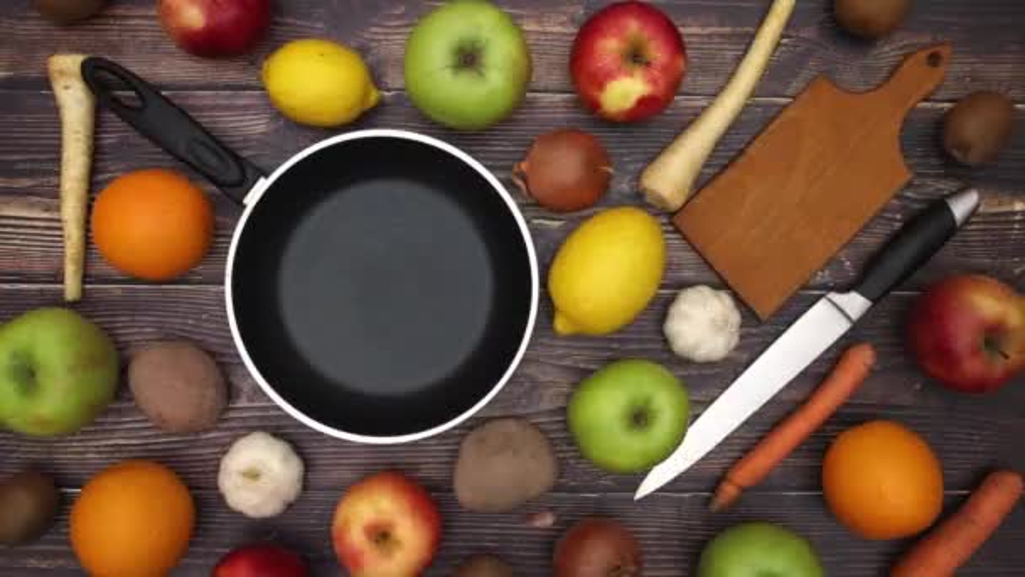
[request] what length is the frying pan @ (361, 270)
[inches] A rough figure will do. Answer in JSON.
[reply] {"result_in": 14}
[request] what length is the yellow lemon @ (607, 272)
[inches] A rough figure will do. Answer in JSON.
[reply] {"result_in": 4}
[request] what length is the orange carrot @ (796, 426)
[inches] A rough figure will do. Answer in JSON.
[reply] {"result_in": 6}
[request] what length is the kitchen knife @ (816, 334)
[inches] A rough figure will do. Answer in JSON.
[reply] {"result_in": 12}
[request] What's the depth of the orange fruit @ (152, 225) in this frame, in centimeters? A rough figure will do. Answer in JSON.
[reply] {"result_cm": 86}
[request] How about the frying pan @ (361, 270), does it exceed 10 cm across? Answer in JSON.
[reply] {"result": true}
